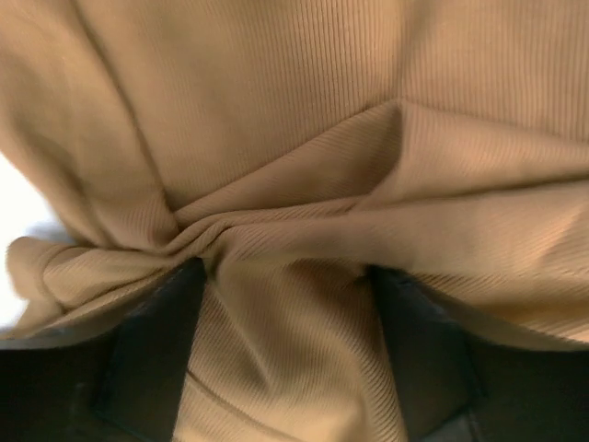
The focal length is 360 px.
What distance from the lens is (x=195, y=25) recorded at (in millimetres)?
127

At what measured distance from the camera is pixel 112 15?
0.128m

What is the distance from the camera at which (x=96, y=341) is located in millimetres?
69

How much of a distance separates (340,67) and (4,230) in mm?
156

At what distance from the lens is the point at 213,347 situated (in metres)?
0.135

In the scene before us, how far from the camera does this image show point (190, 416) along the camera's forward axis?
138 mm

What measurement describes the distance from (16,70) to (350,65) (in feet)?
0.411

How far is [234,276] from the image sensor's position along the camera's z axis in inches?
4.93

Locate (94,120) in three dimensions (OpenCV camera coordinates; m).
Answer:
(-0.079, -0.041, 0.139)

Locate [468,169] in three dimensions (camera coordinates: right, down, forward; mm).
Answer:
(50, -16, 104)

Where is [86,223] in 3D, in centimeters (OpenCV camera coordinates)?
(-8.1, 0.0, 13.7)

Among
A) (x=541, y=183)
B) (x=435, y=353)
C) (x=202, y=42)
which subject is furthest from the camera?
(x=202, y=42)

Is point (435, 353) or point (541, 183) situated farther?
point (541, 183)

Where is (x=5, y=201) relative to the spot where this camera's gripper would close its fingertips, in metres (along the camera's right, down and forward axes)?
(-0.122, -0.029, 0.002)

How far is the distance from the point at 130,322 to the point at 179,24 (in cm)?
10.5

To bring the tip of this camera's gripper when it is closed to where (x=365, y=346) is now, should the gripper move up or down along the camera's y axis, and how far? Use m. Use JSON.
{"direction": "down", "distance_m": 0.023}

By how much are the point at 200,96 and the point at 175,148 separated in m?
0.022

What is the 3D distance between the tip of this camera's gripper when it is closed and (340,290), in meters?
0.028

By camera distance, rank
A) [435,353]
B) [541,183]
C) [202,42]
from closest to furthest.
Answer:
[435,353] → [541,183] → [202,42]

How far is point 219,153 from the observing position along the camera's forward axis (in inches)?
5.30

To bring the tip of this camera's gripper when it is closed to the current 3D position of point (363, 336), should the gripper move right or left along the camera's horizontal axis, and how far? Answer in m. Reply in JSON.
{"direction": "right", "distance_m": 0.025}

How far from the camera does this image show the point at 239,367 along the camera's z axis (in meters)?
0.135

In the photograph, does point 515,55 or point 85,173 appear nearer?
point 515,55

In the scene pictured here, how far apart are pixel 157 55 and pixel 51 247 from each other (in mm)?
85

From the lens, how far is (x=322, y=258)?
0.119 meters

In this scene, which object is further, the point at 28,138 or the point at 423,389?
the point at 28,138

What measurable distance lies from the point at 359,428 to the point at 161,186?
0.399 feet
